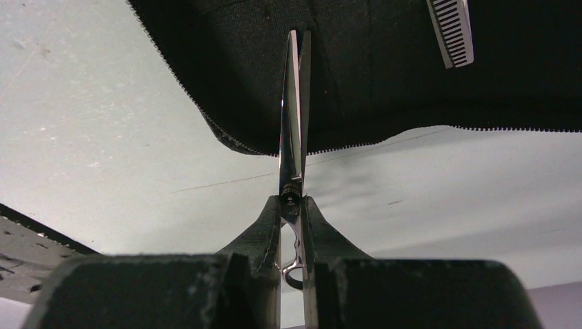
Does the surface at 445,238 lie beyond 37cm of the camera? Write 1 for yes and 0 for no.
0
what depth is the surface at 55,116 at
12.9cm
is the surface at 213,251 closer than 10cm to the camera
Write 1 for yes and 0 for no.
0
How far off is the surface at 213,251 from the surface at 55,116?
16.0cm
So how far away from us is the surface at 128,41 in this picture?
10.7cm
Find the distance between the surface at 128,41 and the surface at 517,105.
15.6cm
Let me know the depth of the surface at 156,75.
11.8cm
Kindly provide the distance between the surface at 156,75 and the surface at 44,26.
3.7cm
